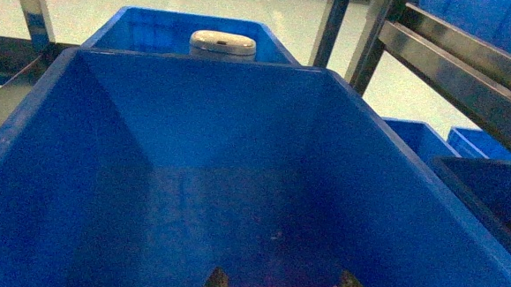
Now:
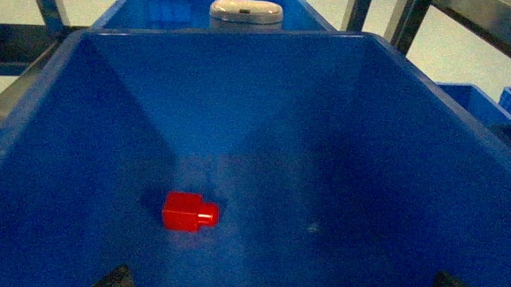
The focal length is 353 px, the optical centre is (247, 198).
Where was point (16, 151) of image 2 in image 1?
[19, 143]
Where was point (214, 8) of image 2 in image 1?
[194, 37]
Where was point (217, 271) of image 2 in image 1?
[185, 267]
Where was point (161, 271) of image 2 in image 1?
[133, 265]
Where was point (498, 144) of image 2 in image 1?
[416, 161]
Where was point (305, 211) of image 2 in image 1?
[267, 219]
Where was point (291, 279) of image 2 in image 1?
[251, 276]
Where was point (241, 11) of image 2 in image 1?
[218, 42]
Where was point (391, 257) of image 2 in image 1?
[339, 260]
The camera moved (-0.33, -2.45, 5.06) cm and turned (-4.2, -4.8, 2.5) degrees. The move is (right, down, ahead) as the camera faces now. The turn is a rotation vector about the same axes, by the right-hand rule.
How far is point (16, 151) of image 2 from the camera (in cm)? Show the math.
Match in image 1: (19, 143)
Lens distortion: small
Without the rotation = (19, 143) rotated by (4.2, 4.8, -2.5) degrees = (54, 129)
Disparity in x = 54 - 16 = 38 px
Pixels from centre = 54 - 247 = -193 px
Depth = (focal length * move right - pixels from centre * move ahead) / disparity = (353 * (-0.33) - (-193) * 5.06) / 38 = (-116.49 - (-976.58)) / 38 = 860.09 / 38 = 22.6 cm
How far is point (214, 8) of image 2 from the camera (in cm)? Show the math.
Match in image 1: (194, 37)
Lens distortion: small
Without the rotation = (194, 37) rotated by (4.2, 4.8, -2.5) degrees = (215, 8)
Disparity in x = 215 - 214 = 1 px, too small to triangulate
Estimated depth ~ 64.2 cm
